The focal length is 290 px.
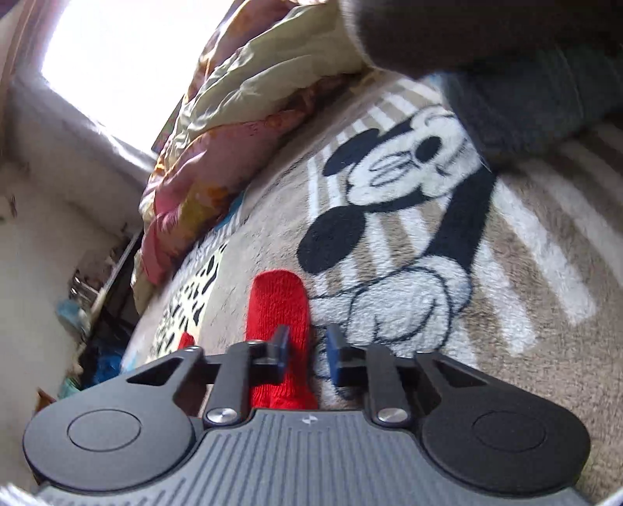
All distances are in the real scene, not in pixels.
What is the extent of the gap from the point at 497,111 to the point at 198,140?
55.1 cm

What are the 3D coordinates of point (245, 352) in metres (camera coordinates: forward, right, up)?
(0.087, -0.020, -0.028)

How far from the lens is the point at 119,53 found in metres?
1.077

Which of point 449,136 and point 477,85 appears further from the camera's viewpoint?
point 449,136

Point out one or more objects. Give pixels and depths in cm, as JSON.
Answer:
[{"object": "cluttered shelf", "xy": [101, 311], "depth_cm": 119.5}, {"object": "red sleeve cuff", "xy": [277, 300], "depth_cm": 15.0}]

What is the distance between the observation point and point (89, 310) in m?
1.386

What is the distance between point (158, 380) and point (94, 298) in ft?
6.203

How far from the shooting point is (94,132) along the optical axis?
1260 millimetres

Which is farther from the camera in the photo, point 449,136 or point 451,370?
point 449,136

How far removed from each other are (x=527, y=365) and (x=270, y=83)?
1.526 ft

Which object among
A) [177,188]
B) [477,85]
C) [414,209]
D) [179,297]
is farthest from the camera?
[177,188]

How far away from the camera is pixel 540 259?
7.8 cm

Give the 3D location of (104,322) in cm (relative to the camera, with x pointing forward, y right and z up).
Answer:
(125.2, -109.7, -31.2)

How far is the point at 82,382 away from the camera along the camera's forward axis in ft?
3.576

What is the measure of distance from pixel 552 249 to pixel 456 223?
0.161 ft

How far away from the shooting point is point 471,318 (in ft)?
0.302

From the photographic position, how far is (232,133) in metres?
0.462

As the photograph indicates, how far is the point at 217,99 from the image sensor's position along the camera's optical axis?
470 millimetres
